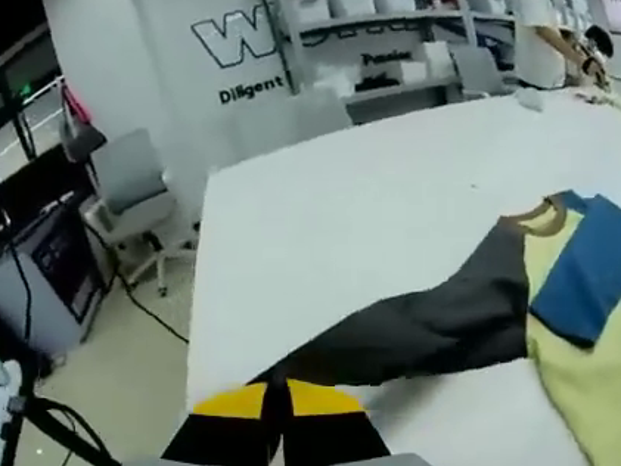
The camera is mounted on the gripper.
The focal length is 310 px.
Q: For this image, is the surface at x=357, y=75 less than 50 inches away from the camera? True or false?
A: false
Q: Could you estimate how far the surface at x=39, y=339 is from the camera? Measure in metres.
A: ~1.283 metres
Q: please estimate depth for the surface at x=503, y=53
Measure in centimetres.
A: ~261.4 centimetres
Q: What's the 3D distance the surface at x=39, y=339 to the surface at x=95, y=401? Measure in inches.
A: ~26.8 inches
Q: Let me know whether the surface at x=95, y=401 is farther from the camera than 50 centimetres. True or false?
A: true
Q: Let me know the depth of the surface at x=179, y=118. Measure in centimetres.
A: ~222.2 centimetres
